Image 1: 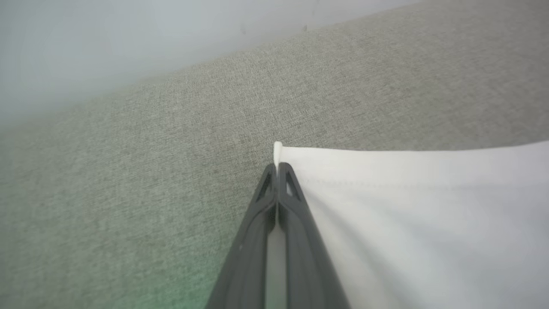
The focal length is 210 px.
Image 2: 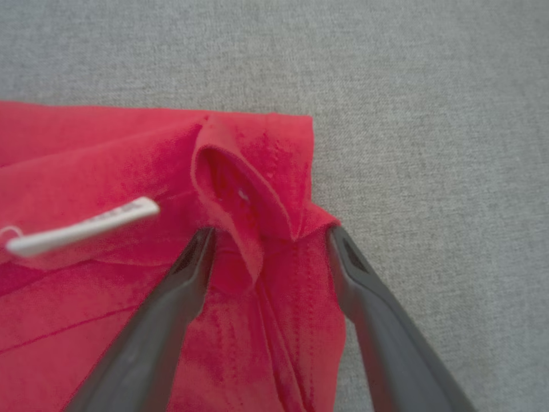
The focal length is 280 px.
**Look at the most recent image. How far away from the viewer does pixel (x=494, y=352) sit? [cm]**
10.2 cm

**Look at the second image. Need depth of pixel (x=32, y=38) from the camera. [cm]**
12.6 cm

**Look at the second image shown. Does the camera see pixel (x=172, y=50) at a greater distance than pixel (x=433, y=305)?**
yep

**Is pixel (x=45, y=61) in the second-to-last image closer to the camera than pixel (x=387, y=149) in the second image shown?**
nope

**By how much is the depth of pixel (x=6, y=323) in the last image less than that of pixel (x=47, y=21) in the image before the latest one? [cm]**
8.9 cm

